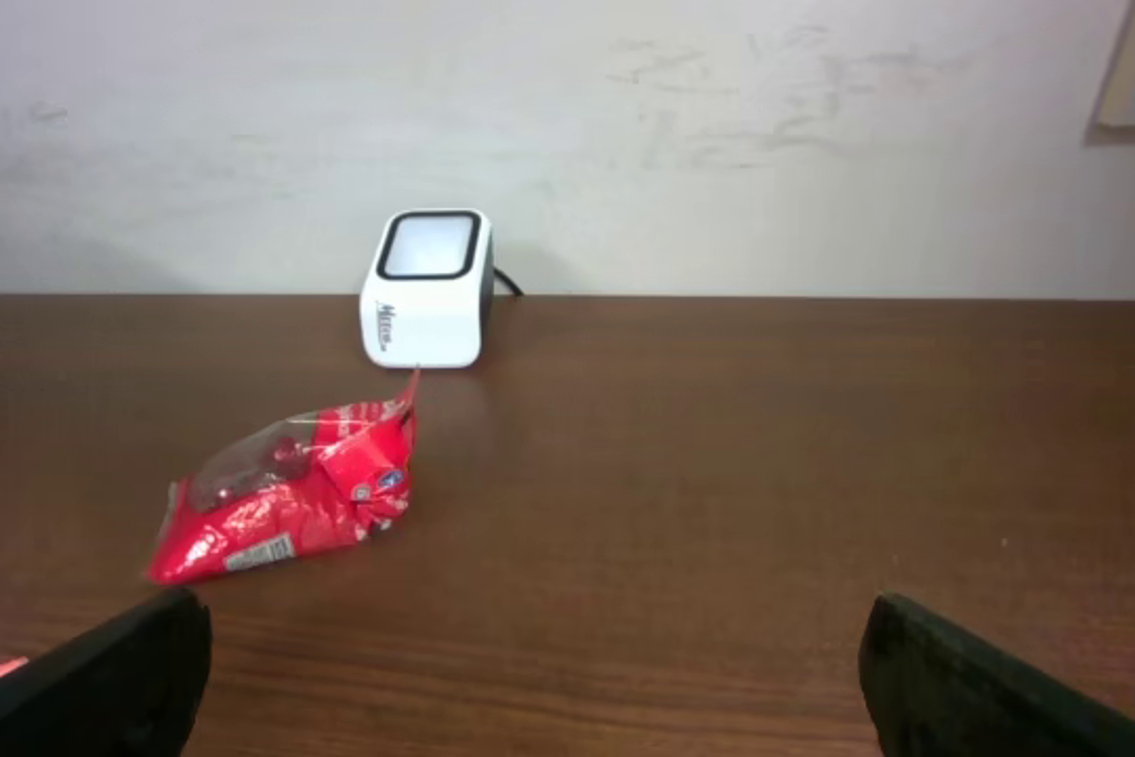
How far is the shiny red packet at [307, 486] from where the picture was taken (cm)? Its depth is about 34 centimetres.
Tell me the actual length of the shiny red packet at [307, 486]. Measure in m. close to 0.14 metres
